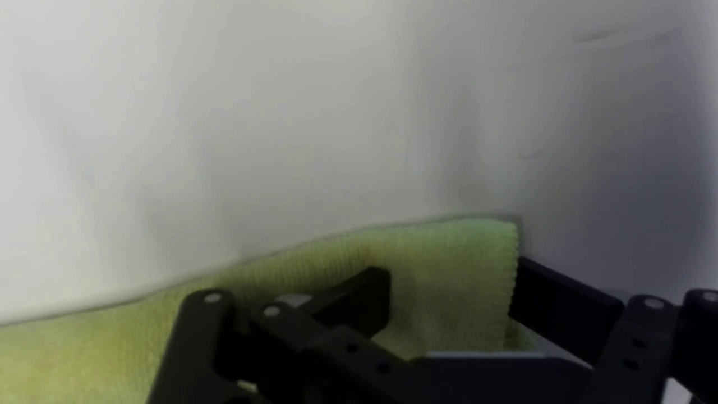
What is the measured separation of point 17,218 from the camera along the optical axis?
12.9 cm

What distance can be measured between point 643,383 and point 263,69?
4.87 inches

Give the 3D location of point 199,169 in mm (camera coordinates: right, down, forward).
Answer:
(-52, -11, 132)

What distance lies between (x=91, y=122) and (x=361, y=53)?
0.09 metres

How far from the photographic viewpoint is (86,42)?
4.74 inches

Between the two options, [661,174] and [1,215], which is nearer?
[1,215]

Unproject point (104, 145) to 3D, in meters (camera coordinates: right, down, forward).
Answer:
(-0.079, -0.018, 0.127)

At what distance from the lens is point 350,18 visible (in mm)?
127

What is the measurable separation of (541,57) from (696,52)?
0.06 metres

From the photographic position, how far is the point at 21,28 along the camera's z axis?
0.12 metres

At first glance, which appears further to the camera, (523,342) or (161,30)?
(523,342)

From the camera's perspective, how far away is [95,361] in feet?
0.44

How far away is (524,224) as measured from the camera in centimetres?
14.8

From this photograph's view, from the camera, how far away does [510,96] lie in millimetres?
138

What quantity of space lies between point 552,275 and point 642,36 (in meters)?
0.09

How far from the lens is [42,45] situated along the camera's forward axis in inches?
4.70

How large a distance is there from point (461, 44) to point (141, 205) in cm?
11.5

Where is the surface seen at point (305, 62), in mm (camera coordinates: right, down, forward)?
(-17, -44, 129)

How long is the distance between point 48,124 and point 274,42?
7.2 cm

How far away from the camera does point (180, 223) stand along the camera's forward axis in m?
0.14
